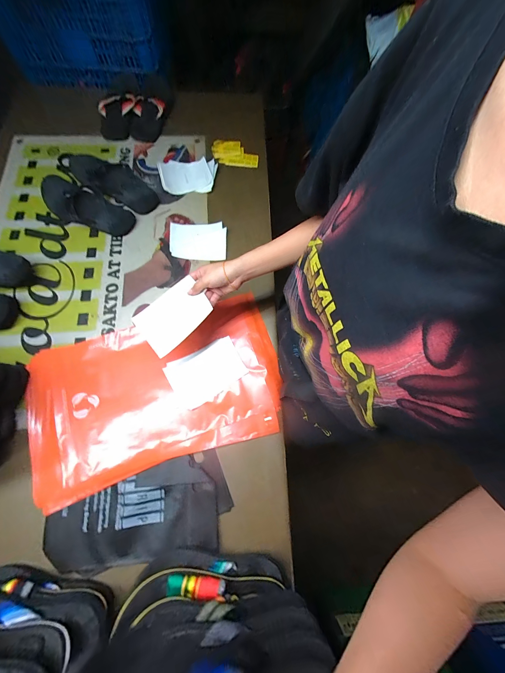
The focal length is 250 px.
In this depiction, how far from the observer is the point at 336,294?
231 mm

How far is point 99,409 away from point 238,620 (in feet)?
1.498

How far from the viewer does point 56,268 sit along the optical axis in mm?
671

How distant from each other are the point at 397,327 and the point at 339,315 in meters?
0.055

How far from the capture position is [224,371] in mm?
605

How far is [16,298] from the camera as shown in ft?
2.096

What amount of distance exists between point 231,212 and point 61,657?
0.987m

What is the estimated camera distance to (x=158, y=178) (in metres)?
0.792

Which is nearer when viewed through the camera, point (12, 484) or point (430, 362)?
point (430, 362)

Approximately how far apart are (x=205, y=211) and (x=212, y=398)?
1.897 feet

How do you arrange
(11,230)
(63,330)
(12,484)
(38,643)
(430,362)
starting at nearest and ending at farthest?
(430,362), (38,643), (12,484), (63,330), (11,230)

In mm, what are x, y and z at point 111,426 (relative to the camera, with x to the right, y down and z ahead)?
(-317, 202, 554)

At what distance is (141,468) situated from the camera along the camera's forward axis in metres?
0.521

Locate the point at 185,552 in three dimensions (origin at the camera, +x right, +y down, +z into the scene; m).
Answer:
(-0.129, 0.417, 0.476)

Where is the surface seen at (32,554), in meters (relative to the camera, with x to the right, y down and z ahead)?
(-0.421, 0.417, 0.474)

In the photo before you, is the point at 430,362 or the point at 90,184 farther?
the point at 90,184

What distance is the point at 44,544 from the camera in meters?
0.484

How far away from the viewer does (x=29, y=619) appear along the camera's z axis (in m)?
0.380

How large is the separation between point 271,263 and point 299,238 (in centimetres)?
6.5

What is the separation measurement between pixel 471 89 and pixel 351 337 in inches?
6.57

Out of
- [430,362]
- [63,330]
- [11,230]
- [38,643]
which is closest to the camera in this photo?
[430,362]

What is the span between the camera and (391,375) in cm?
19.0

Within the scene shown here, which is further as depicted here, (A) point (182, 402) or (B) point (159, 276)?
(B) point (159, 276)
